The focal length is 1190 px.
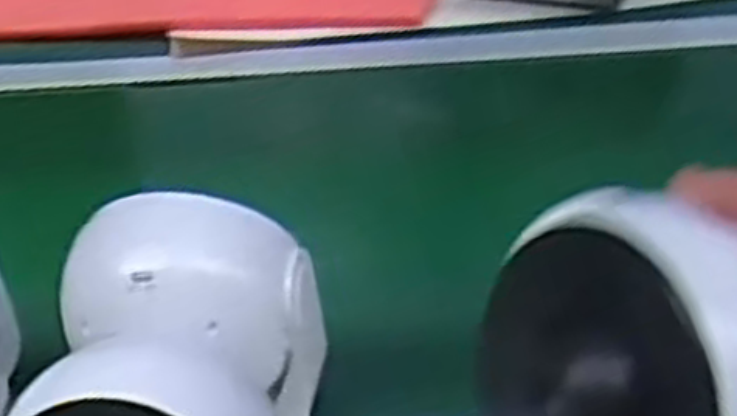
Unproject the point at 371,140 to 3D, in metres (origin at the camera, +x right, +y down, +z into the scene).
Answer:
(0.004, -0.080, 1.395)

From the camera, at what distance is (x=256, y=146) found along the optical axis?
1489 millimetres

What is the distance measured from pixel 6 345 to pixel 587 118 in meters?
0.739

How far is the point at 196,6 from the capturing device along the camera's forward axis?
1.055 metres

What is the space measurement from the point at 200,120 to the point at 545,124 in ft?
1.582

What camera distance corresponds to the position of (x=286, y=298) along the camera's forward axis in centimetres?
52.0

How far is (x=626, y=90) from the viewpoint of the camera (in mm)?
1164

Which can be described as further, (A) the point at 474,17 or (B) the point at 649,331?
(A) the point at 474,17

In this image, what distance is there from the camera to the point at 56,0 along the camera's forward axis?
107.8 cm

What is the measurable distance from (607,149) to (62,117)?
729 mm

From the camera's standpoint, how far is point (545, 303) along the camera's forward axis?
0.331m

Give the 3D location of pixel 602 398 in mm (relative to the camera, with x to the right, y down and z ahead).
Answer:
(61, 49, 313)

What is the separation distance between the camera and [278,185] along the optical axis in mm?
1497

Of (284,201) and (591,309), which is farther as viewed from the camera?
(284,201)

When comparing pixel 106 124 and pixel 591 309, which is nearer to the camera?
pixel 591 309

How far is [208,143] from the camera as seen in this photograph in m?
1.515

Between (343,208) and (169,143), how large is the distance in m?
0.250

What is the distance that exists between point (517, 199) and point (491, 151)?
0.059 metres

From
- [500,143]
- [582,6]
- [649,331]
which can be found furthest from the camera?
[500,143]

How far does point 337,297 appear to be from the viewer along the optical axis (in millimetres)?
1489

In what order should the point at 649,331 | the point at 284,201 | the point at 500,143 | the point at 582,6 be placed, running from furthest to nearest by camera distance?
the point at 284,201
the point at 500,143
the point at 582,6
the point at 649,331

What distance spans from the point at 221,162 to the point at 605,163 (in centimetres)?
53.4

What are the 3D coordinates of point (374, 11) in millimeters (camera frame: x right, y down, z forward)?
(5, -163, 980)
